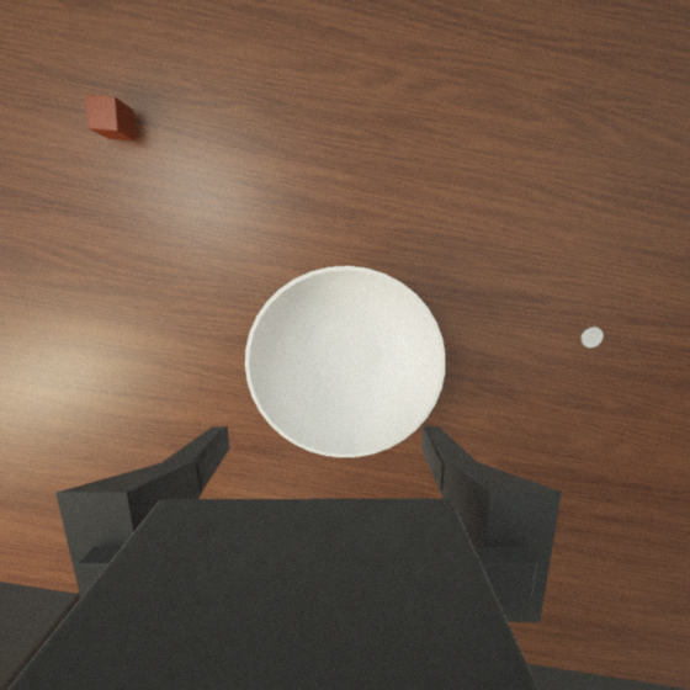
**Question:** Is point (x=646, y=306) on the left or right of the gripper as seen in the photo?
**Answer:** right

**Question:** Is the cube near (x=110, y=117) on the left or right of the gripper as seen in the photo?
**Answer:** left

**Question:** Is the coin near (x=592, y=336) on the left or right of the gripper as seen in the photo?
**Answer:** right

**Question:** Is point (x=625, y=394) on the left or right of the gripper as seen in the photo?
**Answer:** right

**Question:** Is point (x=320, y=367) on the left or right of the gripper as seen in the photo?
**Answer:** left

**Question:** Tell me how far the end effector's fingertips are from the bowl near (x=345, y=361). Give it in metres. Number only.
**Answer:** 0.182

